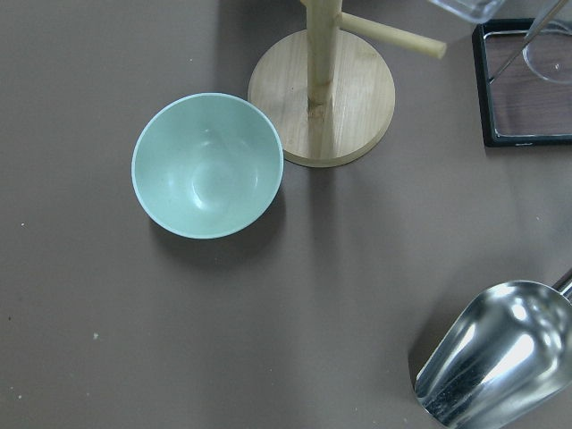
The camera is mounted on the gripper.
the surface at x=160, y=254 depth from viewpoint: 16 inches
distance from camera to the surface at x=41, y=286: 16 inches
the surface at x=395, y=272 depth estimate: 16 inches
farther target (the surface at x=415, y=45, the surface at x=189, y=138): The surface at x=189, y=138
